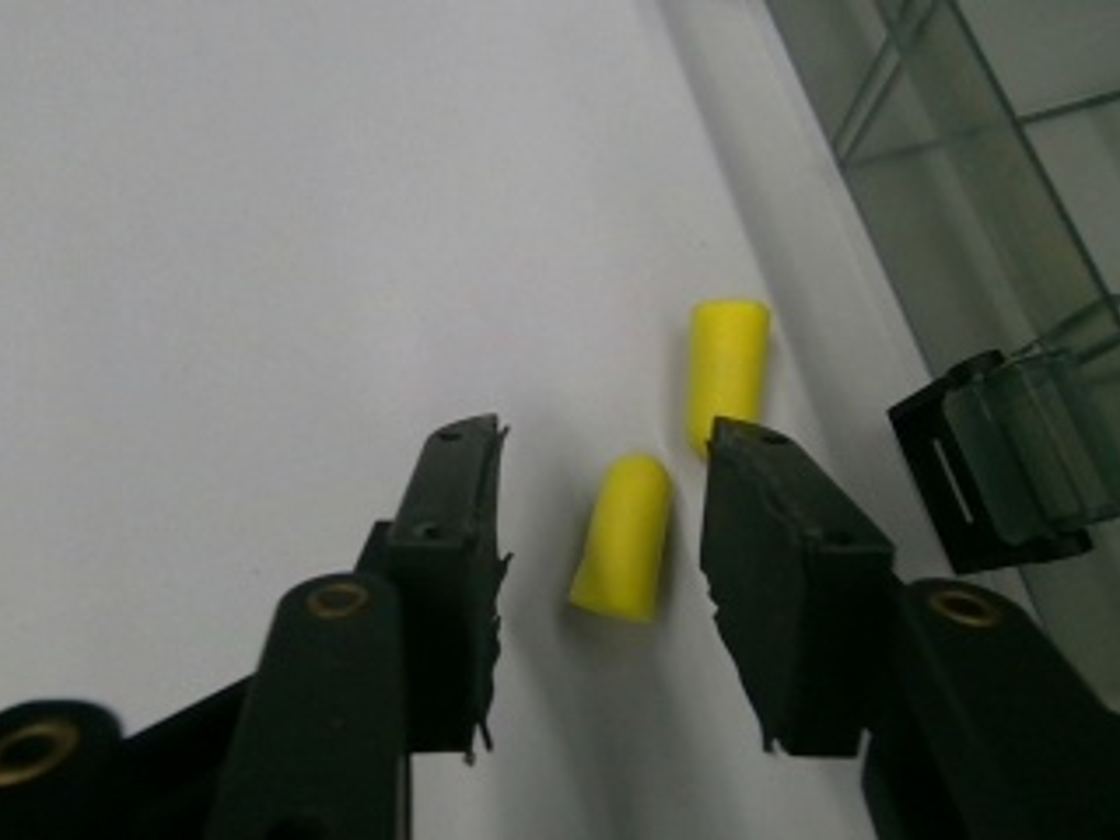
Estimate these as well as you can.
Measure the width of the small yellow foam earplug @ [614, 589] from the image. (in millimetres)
11 mm
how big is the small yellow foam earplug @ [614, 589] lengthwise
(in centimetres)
2.4 cm
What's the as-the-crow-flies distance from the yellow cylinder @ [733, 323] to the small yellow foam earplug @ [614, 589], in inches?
1.7 in
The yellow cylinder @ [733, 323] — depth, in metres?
0.117 m
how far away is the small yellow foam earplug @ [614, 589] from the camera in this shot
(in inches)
4.2 in
